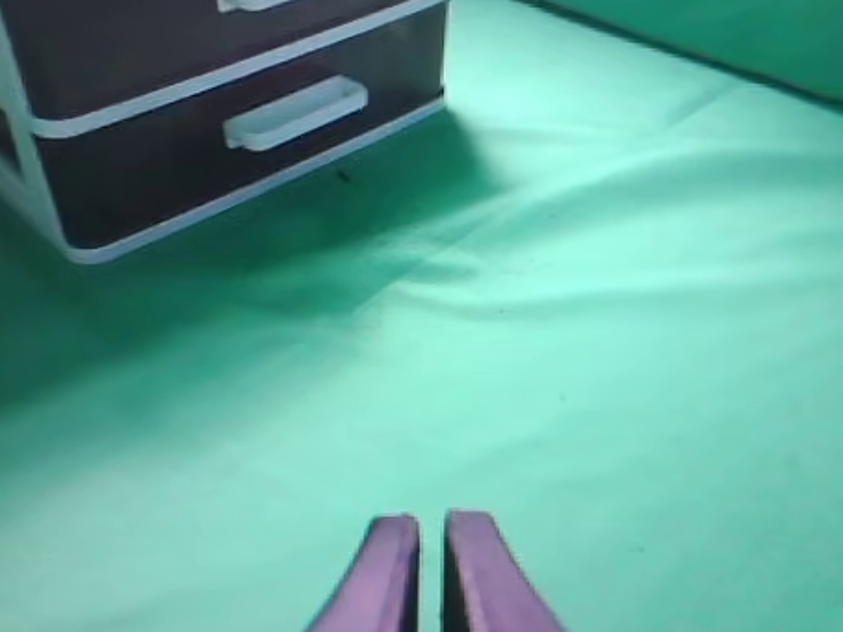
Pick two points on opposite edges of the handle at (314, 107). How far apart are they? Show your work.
Actual size ≈ 10.6 cm
Edge pixels: (227, 143), (364, 87)
Apparent size = sqrt((364 - 227)^2 + (143 - 87)^2) = 148 px
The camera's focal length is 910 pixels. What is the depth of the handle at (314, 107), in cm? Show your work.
Depth = focal length * actual size / apparent size = 910 * 10.6 / 148 = 65.2 cm
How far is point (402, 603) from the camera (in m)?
0.092
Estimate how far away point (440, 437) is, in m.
0.493
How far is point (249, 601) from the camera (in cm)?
41.7
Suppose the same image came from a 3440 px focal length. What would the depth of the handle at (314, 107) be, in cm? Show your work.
Depth = focal length * actual size / apparent size = 3440 * 10.6 / 148 = 246.4 cm
